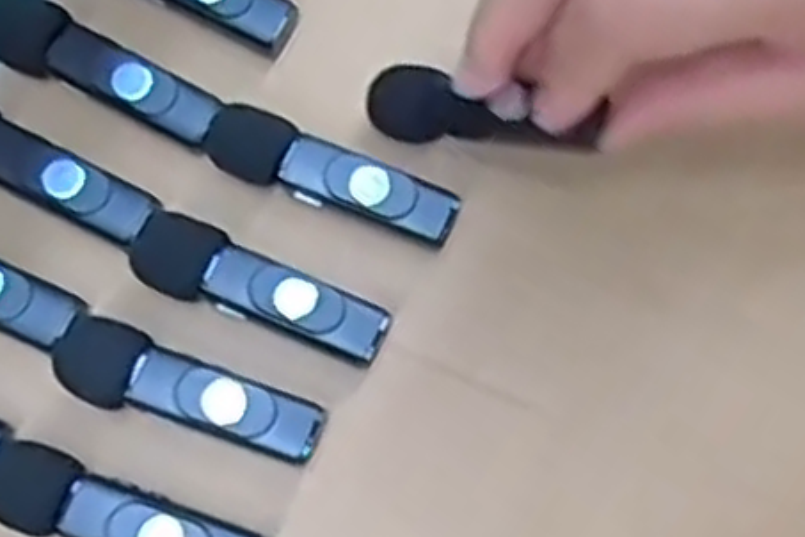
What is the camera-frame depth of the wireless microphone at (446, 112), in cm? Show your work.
Opposite edges: (366, 95), (598, 141)
Actual size parallel to the image plane: about 6.0 cm
Apparent size = sqrt((598 - 366)^2 + (141 - 95)^2) = 237 px
Focal length: about 1150 px
Distance from the camera = focal length * actual size / apparent size = 1150 * 6.0 / 237 = 29.1 cm
